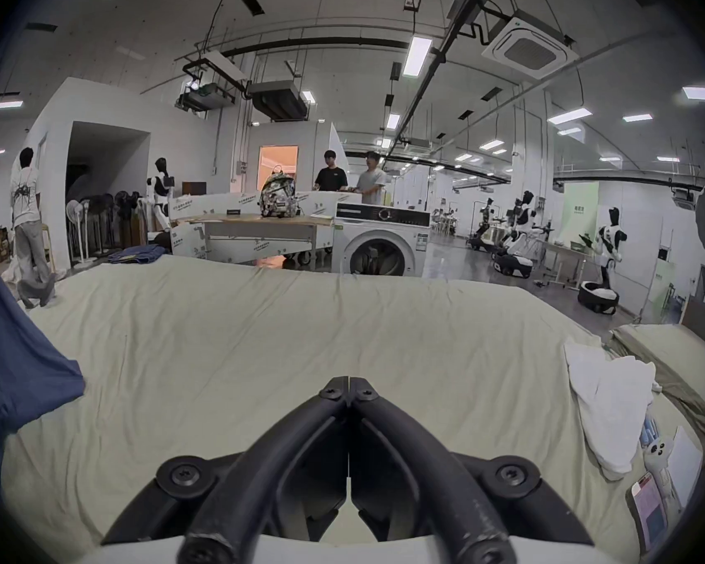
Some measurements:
* **the point at column 435, row 173 depth:** 668 centimetres.
* **greater camera distance (the point at column 301, row 110, the point at column 281, row 331):** The point at column 301, row 110.
* **the point at column 221, row 137 to the point at column 442, row 298 dist:** 661 centimetres.
